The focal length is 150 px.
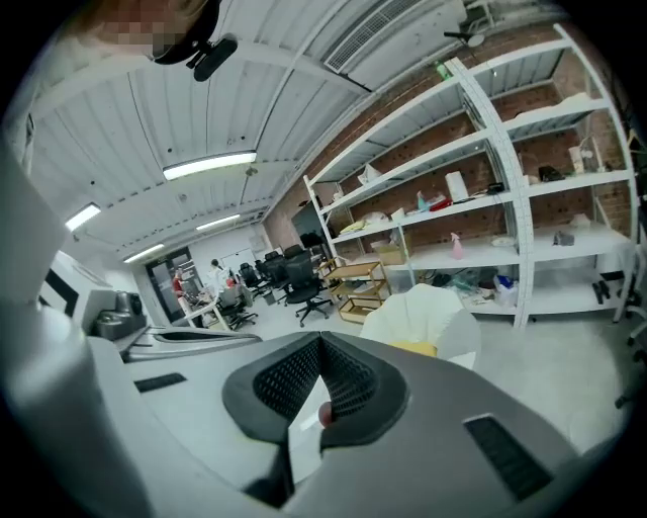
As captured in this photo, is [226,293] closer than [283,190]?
Yes

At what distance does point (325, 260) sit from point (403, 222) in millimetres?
1840

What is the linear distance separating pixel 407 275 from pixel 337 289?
1001 millimetres

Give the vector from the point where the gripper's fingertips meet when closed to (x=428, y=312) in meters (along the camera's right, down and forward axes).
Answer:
(0.718, 0.316, 0.758)

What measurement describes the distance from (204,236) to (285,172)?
12.402 feet

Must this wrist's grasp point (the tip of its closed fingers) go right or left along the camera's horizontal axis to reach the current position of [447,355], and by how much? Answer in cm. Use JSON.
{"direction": "right", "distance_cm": 75.1}

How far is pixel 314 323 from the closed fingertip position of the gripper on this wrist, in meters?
2.200

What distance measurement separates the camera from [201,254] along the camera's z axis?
15.826ft

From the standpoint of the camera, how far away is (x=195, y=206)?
300.7 cm

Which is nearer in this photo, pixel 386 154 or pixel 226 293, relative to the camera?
pixel 386 154

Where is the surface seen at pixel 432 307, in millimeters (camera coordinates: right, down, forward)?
(720, 327, 840)

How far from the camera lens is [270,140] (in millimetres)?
2070

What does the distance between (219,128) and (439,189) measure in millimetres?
2703

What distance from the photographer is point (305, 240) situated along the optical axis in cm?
300.2

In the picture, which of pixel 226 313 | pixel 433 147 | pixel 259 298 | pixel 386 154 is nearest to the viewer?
pixel 433 147

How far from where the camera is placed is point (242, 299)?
284.9 centimetres

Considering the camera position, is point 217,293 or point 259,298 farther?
point 259,298

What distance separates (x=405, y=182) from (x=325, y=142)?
4.763 feet

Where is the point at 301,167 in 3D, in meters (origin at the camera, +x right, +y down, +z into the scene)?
(-0.376, -1.744, 2.742)

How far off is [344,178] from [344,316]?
2000mm

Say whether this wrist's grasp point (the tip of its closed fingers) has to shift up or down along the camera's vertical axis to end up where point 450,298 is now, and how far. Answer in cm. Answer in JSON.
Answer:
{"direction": "down", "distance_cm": 19.7}

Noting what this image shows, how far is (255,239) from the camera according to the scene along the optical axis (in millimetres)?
5813

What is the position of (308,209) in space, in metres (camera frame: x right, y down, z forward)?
(-0.205, -0.786, 2.513)

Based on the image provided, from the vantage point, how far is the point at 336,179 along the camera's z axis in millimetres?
2181

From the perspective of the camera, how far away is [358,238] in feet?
8.008

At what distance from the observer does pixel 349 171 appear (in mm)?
2002

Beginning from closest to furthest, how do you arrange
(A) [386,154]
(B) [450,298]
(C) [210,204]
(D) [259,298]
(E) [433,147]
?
(B) [450,298]
(E) [433,147]
(A) [386,154]
(C) [210,204]
(D) [259,298]
